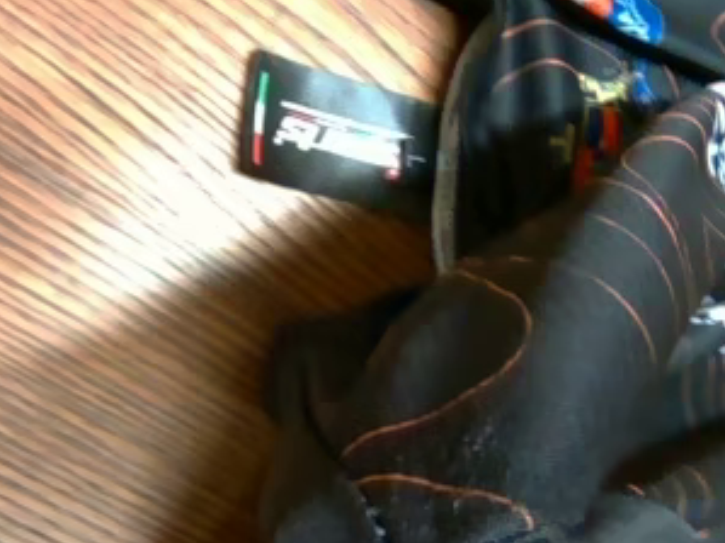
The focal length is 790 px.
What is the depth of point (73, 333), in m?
0.18
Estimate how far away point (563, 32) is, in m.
0.20
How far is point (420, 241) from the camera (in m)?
0.21
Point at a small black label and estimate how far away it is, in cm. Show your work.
Pixel: (338, 141)
Opposite edges: (245, 111), (432, 162)
Apparent size = √((432 - 245)² + (162 - 111)²) = 194 px
True size ≈ 5.0 cm
Depth = focal length · true size / apparent size = 790 · 5.0 / 194 = 20.4 cm
